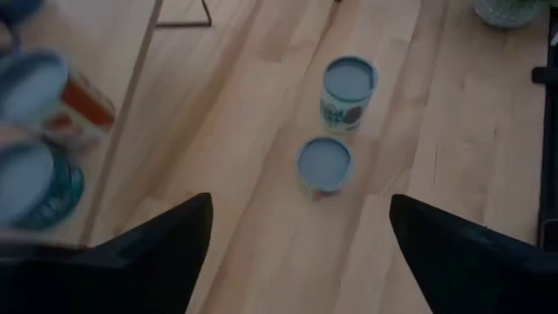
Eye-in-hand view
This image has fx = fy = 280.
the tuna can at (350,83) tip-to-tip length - 10.1 cm.
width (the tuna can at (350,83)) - 5.8 cm.
